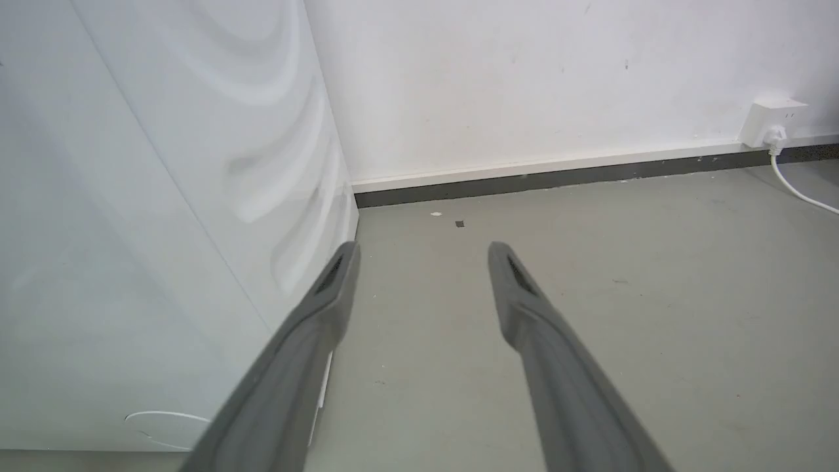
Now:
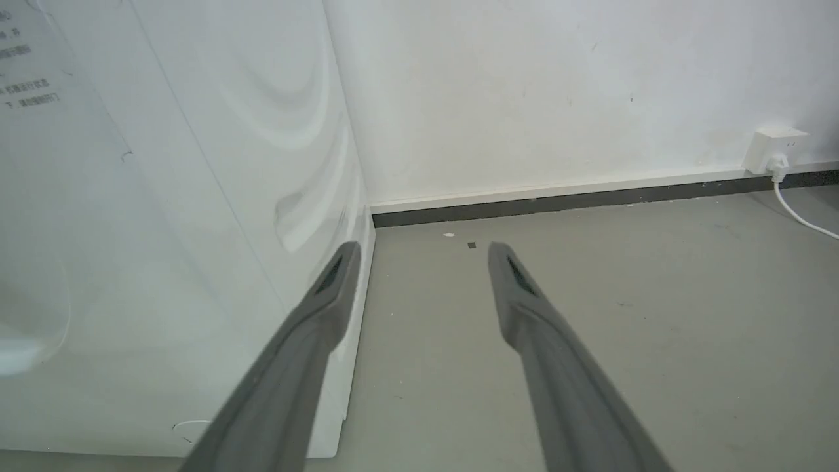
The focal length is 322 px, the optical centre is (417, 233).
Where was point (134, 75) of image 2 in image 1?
out of view
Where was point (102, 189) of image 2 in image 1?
out of view
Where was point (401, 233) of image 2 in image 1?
[386, 212]
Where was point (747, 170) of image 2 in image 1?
[743, 144]
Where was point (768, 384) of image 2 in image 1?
[771, 361]
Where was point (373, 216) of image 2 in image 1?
[356, 195]
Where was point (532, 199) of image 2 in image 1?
[523, 176]
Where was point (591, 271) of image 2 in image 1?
[585, 248]
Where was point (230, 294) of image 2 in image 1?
[159, 262]
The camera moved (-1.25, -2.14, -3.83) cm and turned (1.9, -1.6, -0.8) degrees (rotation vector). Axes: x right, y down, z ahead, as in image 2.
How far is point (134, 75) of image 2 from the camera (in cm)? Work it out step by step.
In image 1: out of view, so can't triangulate
Estimated depth ≈ 15.9 cm
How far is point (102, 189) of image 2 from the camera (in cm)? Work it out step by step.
In image 1: out of view, so can't triangulate
Estimated depth ≈ 16.3 cm
